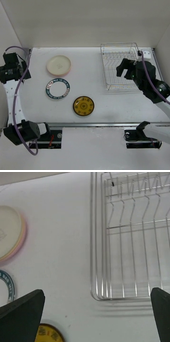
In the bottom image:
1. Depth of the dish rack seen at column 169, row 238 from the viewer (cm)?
46.5cm
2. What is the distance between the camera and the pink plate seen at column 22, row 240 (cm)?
61.8cm
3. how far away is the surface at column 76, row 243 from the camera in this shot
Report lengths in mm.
560mm
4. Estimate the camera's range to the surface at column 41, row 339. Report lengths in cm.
47.8cm
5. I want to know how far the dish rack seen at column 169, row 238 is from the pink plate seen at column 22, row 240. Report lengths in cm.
44.2cm
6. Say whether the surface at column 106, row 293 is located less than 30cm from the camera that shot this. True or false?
false
